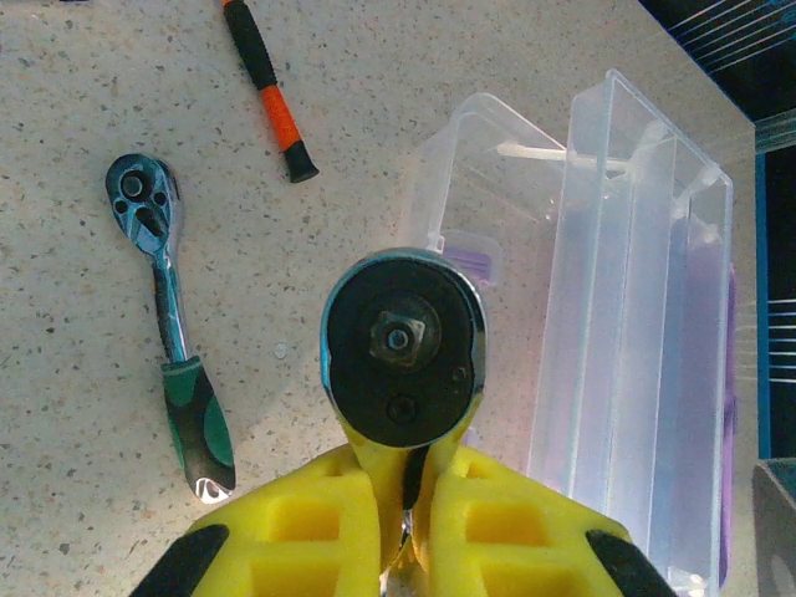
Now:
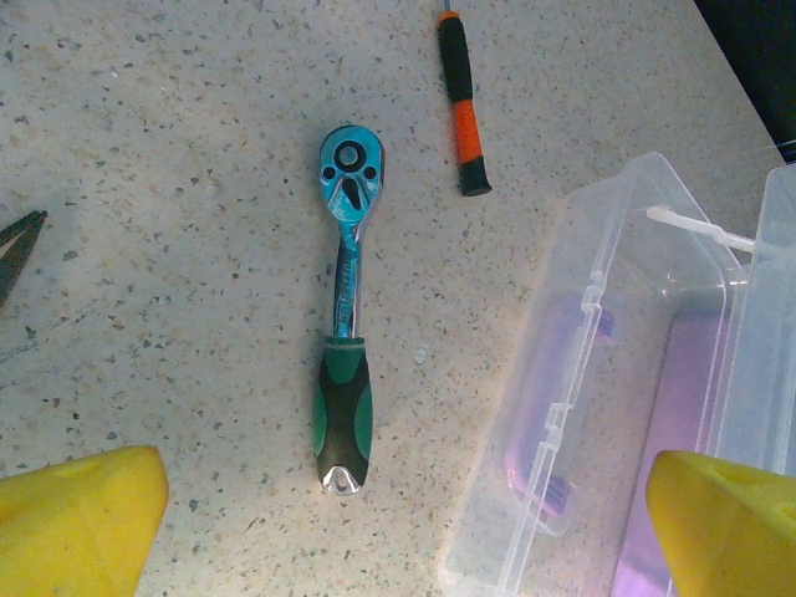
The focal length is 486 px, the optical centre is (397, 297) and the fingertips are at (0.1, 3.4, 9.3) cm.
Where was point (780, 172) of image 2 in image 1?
[584, 95]
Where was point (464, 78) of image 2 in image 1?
[262, 63]
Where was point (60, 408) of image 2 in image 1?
out of view
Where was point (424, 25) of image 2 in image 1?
[207, 15]
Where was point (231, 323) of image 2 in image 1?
[59, 376]
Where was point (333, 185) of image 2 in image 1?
[129, 218]
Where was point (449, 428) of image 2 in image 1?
[328, 408]
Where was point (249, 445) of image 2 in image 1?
[110, 481]
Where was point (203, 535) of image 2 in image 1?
[82, 571]
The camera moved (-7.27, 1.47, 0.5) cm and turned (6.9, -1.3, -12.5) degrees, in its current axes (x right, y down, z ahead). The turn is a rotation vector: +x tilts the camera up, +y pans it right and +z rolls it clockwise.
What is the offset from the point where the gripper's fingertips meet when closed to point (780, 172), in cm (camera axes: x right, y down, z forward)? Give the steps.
In image 1: (584, 95)
Lens distortion: small
Corrected for the turn = (584, 95) rotated by (-6.9, 1.3, 12.5) degrees = (622, 203)
Shift in x = 622 - 780 = -158 px
Pixels from centre = 622 - 397 = 225 px
Depth = (focal length × move right - pixels from centre × move ahead) / shift = (486 × (-7.27) - 225 × 0.5) / (-158) = (-3533.22 - 112.5) / (-158) = -3645.72 / (-158) = 23.1 cm
Right of the camera ≈ 18.5 cm
Down from the camera ≈ -6.0 cm
Offset = (right, down, depth) - fingertips = (18.5, -6.0, 23.1) - (0.1, 3.4, 9.3) = (18.4, -9.4, 13.8) cm
Between the fingers? no
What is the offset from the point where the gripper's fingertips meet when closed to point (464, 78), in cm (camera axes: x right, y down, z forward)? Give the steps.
In image 1: (262, 63)
Lens distortion: small
Corrected for the turn = (262, 63) rotated by (-6.9, 1.3, 12.5) degrees = (325, 111)
Shift in x = 325 - 464 = -139 px
Pixels from centre = 325 - 397 = -72 px
Depth = (focal length × move right - pixels from centre × move ahead) / shift = (486 × (-7.27) - (-72) × 0.5) / (-139) = (-3533.22 - (-36)) / (-139) = -3497.22 / (-139) = 25.2 cm
Right of the camera = (x - centre x) × depth / focal length = (464 - 397) × 25.2 / 486 = 3.5 cm
Down from the camera = (y - centre y) × depth / focal length = (78 - 297) × 25.2 / 486 = -11.4 cm
Offset = (right, down, depth) - fingertips = (3.5, -11.4, 25.2) - (0.1, 3.4, 9.3) = (3.4, -14.8, 15.9) cm
Between the fingers? no
